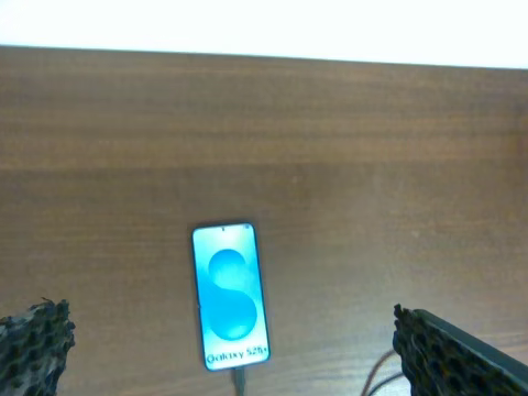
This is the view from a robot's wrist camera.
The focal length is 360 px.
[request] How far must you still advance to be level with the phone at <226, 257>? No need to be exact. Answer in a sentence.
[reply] In the gripper's forward direction, the gap from the tips to the phone at <226, 257> measures 27 cm.
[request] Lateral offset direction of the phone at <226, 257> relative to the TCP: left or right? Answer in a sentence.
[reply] Relative to my fingers, the phone at <226, 257> is on my left.
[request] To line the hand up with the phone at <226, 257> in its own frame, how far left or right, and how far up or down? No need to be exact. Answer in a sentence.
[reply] The in-plane displacement from the gripper axis to the phone at <226, 257> amounts to 2 cm left and 17 cm down.
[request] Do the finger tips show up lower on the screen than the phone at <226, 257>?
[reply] Yes.
